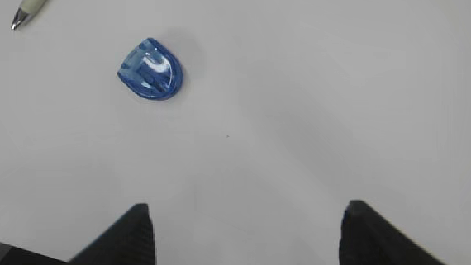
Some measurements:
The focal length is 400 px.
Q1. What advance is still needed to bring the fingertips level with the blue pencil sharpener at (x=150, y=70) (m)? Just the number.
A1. 0.17

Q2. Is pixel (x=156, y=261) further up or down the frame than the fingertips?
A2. down

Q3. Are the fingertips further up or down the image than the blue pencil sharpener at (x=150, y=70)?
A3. down

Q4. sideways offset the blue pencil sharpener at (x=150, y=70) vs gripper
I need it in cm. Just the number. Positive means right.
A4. -6

